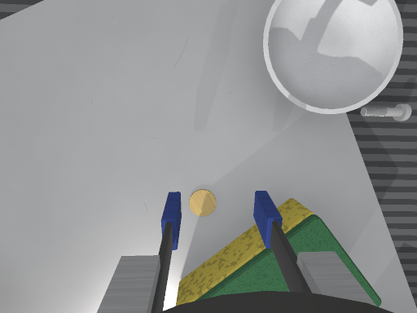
jaw tip to the bolt @ (396, 112) distance:
13.3 centimeters
fingertips to the bowl @ (332, 51):
right by 7.8 centimeters, up by 8.6 centimeters and forward by 4.5 centimeters
finger-to-coin @ (202, 202) gap:
2.9 centimeters
